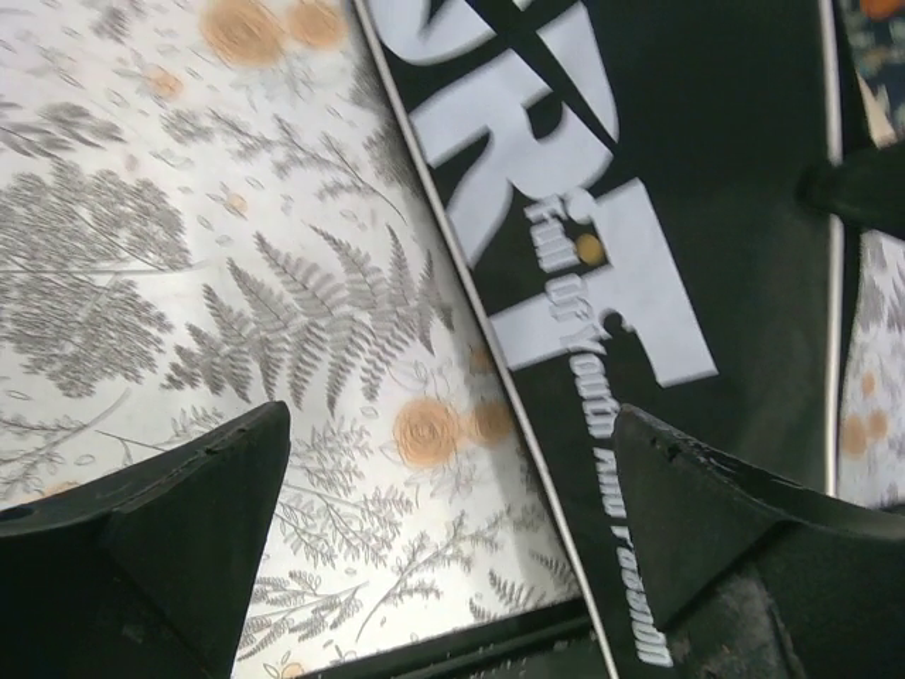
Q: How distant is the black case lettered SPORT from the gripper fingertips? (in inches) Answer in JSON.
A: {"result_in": 4.9}
